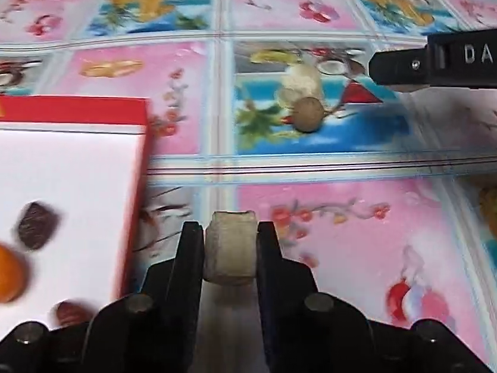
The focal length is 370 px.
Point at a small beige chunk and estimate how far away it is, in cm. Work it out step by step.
Location: (230, 256)
Edges: (229, 284), (232, 211)
Size in pixels = √((232 - 229)² + (284 - 211)²) = 73 px
Physical size ≈ 2.4 cm
Distance from the camera = focal length × physical size / size in pixels = 370 × 2.4 / 73 = 12.2 cm
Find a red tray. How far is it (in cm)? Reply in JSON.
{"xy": [137, 116], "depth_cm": 22.0}
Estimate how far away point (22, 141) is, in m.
0.222
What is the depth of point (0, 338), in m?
0.132
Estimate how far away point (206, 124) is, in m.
0.242
